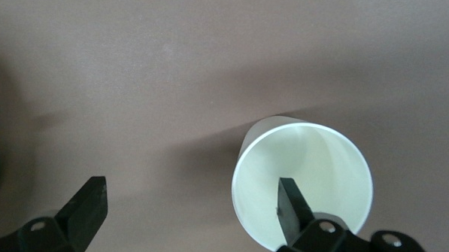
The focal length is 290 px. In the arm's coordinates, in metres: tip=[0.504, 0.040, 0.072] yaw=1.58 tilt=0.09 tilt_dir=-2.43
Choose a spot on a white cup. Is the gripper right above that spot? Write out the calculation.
White cup: pixel (302, 151)
Going straight down, the gripper lands at: (204, 156)
Gap right in the image ≈ 0.080 m
Gap up in the image ≈ 0.004 m
Image right, in the arm's axes = (cos(yaw), sin(yaw)) = (cos(1.58), sin(1.58)) = (-0.009, 1.000)
Image up, in the arm's axes = (-sin(yaw), cos(yaw)) = (-1.000, -0.009)
Move = gap right × image right + gap up × image up = 0.080 × (-0.009, 1.000) + 0.004 × (-1.000, -0.009) = (-0.005, 0.080) m
Goal = tip + move = (0.504, 0.040) + (-0.005, 0.080) = (0.499, 0.120) m
Length of the move = √((-0.005)² + 0.080²) = 0.080 m
Lined up (within 0.02 m)? 0.080 ≥ 0.02, so no
